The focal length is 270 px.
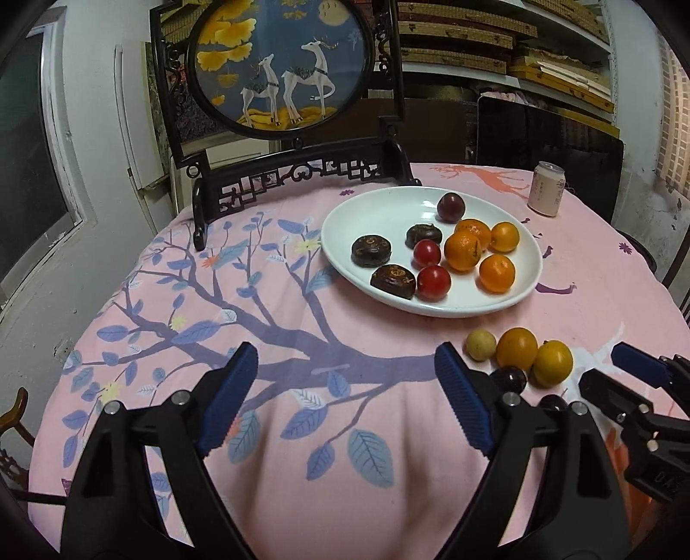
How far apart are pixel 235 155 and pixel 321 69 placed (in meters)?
0.907

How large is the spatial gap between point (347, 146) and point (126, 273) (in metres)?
1.185

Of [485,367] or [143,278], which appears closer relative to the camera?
[485,367]

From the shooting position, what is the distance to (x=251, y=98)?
32.3 centimetres

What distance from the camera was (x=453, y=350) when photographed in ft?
0.344

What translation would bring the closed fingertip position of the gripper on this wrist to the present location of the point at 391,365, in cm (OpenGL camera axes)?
(3.6, -3.7, -6.4)

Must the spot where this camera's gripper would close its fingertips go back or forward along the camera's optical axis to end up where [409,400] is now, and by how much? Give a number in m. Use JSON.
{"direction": "forward", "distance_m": 0.039}

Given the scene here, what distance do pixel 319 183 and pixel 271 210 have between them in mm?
130

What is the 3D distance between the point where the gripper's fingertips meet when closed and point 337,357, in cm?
8.0

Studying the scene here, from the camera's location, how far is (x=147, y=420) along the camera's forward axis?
58 mm

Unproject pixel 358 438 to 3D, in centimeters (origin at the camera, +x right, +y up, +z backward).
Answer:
(0.9, -11.0, -15.1)

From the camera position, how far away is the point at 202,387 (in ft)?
0.247

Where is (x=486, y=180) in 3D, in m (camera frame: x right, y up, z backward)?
(0.309, 0.201, -0.495)

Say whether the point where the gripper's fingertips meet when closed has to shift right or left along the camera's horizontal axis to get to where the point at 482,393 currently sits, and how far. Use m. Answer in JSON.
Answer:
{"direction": "right", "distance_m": 0.047}

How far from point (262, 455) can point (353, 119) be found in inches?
46.34

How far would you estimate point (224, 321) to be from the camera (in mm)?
243

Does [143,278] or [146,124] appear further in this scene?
[146,124]

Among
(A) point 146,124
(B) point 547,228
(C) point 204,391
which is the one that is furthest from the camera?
(A) point 146,124

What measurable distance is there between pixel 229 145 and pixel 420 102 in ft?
2.894

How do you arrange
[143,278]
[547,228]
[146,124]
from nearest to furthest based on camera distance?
[143,278] < [547,228] < [146,124]

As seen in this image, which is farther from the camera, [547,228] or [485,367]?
[547,228]

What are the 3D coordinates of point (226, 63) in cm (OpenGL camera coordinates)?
(-17.6, 31.1, -27.2)

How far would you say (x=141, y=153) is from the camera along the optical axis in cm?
93.2

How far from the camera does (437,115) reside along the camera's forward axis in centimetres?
94.6

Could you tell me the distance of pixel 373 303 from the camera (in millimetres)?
246

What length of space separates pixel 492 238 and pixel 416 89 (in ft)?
3.483

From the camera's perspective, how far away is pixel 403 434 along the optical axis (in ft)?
0.494
